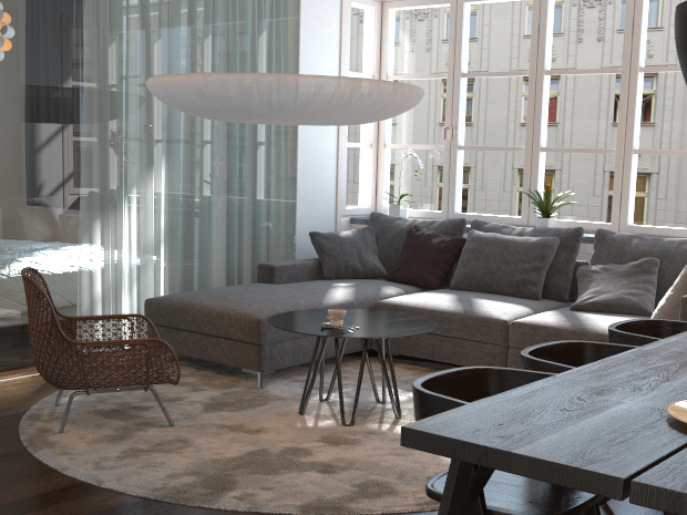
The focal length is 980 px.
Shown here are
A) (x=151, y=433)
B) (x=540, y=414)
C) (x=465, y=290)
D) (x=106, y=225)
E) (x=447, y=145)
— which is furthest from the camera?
(x=447, y=145)

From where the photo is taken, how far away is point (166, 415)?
455 centimetres

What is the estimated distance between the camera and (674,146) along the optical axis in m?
60.0

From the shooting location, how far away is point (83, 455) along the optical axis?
4089mm

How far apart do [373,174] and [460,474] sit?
5.70m

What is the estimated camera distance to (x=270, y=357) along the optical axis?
5387 mm

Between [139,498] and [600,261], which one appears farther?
[600,261]

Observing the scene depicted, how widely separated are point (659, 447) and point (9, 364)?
13.8ft

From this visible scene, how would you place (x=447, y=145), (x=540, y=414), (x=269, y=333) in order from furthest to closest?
1. (x=447, y=145)
2. (x=269, y=333)
3. (x=540, y=414)

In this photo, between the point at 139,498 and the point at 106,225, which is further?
the point at 106,225

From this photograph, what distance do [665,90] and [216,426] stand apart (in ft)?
198

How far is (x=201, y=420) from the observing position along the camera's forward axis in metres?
4.66

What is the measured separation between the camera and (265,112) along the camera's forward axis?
15.7ft

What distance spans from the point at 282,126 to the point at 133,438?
3.18m

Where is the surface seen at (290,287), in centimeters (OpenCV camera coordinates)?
(-34, 19, 627)

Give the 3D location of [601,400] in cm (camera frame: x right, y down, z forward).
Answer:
(67, 37, 250)

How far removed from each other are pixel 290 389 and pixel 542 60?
310 cm

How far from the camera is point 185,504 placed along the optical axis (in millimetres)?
3564

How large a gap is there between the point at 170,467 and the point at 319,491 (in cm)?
66

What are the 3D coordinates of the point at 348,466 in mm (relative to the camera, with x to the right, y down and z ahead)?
(21, 869, 4024)

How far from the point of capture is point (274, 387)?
5.38 meters

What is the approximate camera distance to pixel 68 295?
225 inches

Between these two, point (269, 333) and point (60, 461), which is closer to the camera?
point (60, 461)
